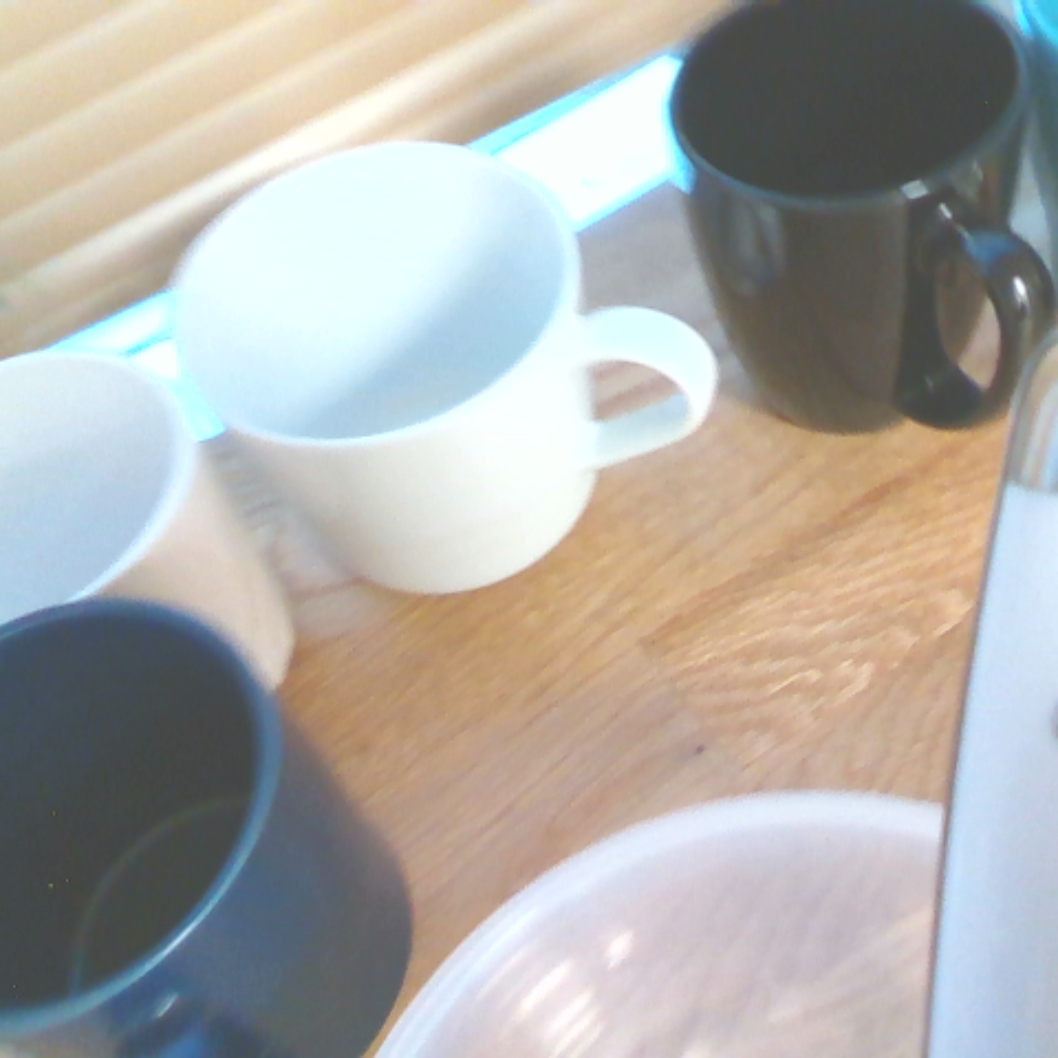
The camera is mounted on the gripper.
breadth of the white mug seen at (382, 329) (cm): 11.8
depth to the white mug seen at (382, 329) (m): 0.381
